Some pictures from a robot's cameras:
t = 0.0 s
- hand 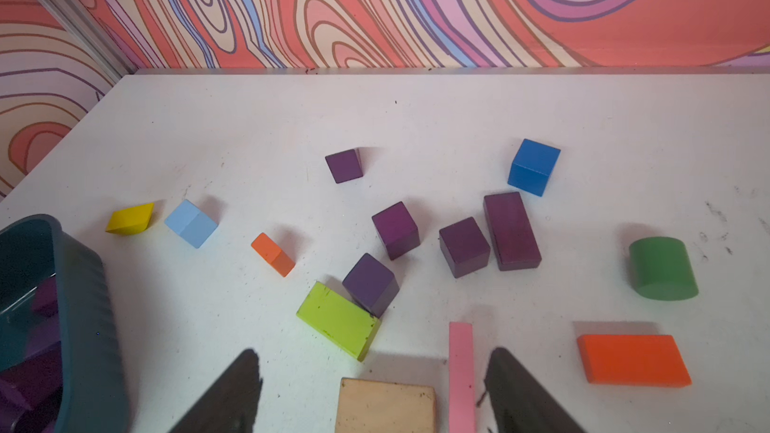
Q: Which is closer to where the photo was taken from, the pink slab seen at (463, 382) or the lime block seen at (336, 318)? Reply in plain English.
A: Closer: the pink slab
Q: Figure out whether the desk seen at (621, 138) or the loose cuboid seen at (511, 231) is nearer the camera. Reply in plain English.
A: The nearer one is the loose cuboid.
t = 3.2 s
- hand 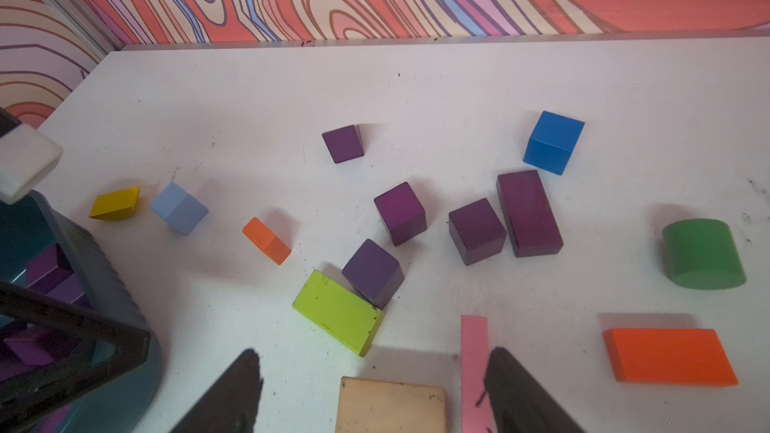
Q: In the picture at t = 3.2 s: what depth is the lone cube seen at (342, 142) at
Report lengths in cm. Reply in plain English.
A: I'd say 29.3 cm.
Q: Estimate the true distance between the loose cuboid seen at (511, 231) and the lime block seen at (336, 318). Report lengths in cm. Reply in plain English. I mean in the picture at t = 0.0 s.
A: Roughly 15.2 cm in a straight line.
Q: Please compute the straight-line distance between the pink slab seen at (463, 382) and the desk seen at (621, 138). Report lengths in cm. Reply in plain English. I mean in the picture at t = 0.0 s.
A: The distance is about 25.9 cm.
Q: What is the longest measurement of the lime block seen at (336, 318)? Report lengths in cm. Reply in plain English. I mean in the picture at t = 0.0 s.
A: Around 6.0 cm, longest side.
